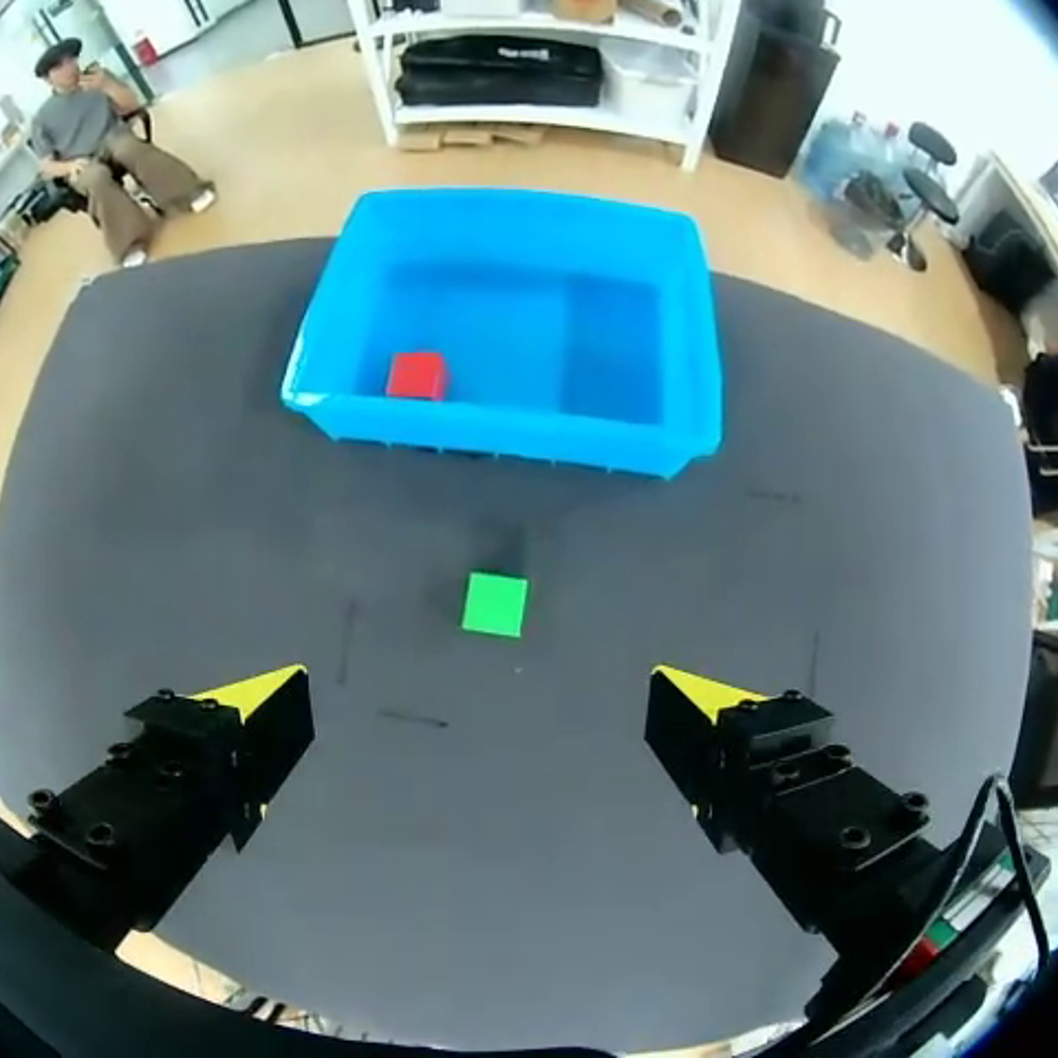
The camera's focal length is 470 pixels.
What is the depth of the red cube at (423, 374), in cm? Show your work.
Physical size ~ 3.4 cm
Endpoints: (390, 371), (447, 377)
Apparent size = sqrt((447 - 390)**2 + (377 - 371)**2) = 57 px
Distance from the camera = focal length * physical size / apparent size = 470 * 3.4 / 57 = 28.0 cm
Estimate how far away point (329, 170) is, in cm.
134.2
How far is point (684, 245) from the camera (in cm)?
24.1
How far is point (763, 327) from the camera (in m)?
0.298
